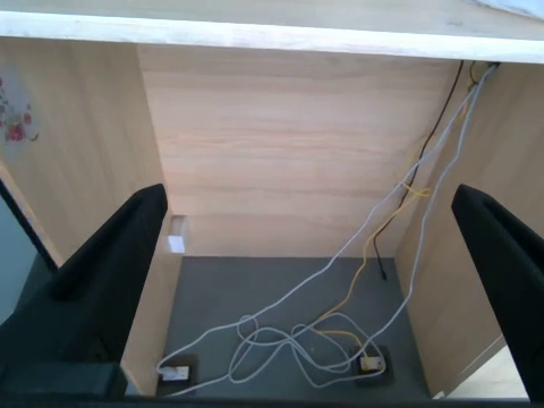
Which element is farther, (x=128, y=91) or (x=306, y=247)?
(x=306, y=247)

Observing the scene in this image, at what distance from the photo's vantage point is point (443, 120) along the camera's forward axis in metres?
0.788

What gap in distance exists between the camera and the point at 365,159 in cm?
87.6

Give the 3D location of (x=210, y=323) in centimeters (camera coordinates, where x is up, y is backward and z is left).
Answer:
(-32.1, -99.6, 16.6)

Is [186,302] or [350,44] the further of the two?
[186,302]

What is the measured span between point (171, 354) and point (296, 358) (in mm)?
309

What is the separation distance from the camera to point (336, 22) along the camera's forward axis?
10.51 inches

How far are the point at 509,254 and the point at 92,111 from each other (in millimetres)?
535

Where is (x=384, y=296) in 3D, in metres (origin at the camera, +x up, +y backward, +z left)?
(-0.267, -1.058, -0.323)

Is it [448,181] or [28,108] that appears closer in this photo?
[28,108]

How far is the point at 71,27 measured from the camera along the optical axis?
0.251m

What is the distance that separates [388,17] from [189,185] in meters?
0.715

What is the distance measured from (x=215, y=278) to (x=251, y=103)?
53.7 cm

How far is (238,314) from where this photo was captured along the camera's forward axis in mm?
1014

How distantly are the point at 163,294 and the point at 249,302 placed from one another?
23.6 centimetres

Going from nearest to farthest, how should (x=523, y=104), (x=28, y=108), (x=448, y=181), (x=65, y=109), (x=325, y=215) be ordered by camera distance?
(x=28, y=108)
(x=65, y=109)
(x=523, y=104)
(x=448, y=181)
(x=325, y=215)

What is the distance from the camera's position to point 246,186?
0.932m

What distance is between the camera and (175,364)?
934 mm

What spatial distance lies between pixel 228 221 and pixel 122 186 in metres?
0.423

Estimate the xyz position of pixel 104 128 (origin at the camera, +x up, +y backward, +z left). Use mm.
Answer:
(110, -557, 246)

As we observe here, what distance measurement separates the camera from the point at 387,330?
3.281ft

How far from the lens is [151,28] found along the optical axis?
0.828ft

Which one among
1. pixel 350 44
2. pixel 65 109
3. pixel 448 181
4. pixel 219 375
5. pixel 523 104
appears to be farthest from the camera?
pixel 219 375
